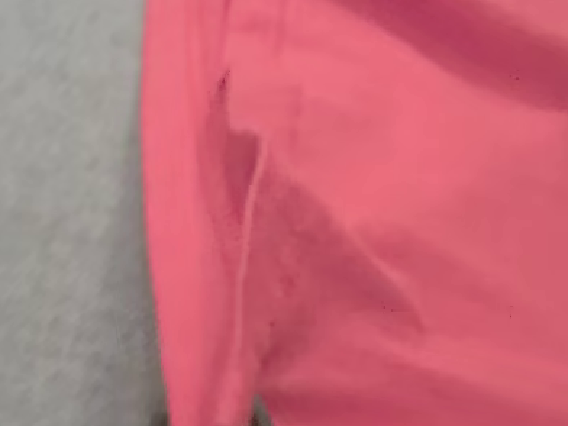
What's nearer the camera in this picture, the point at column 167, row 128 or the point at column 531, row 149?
the point at column 167, row 128
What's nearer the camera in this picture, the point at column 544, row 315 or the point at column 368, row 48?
the point at column 544, row 315
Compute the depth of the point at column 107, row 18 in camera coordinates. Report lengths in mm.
around 204 millimeters
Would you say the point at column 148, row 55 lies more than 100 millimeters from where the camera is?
yes
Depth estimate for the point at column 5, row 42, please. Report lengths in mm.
around 179 millimeters
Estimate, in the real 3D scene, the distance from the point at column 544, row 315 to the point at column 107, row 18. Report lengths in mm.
around 138 millimeters
